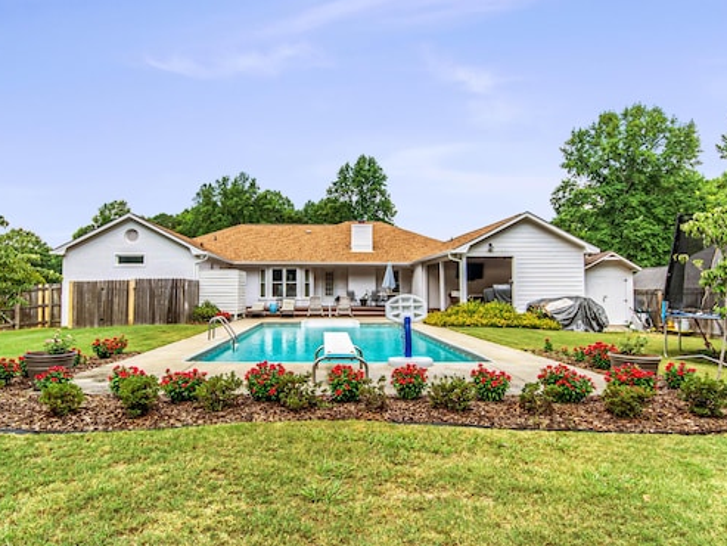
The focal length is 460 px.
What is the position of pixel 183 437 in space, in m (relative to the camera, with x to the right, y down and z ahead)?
(-1.71, 1.55, 4.30)

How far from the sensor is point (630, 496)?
3359 mm

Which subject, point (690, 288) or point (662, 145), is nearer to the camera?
point (690, 288)

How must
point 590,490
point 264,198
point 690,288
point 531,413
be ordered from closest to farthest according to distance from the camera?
1. point 590,490
2. point 531,413
3. point 690,288
4. point 264,198

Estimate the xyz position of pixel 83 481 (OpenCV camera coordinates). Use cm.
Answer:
(-207, 154, 331)

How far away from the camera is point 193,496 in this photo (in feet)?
10.3

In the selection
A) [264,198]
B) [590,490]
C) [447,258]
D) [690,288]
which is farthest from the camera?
[264,198]

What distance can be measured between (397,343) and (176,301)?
977 cm

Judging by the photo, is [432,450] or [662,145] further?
[662,145]

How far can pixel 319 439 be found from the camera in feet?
14.3

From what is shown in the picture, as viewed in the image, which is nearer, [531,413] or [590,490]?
[590,490]

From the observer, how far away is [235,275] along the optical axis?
20410mm

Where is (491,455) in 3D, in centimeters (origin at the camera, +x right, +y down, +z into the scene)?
(109, 156, 407)

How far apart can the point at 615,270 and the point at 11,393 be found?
72.8 feet

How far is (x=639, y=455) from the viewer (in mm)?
4186

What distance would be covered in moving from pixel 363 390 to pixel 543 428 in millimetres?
2011

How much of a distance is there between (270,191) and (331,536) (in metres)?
43.6

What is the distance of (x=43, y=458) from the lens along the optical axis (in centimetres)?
375

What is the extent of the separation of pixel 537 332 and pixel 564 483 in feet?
42.1

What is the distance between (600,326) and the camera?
1798cm

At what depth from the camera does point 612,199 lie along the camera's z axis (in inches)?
1264

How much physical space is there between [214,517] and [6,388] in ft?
17.5

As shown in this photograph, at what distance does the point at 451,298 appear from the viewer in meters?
23.5
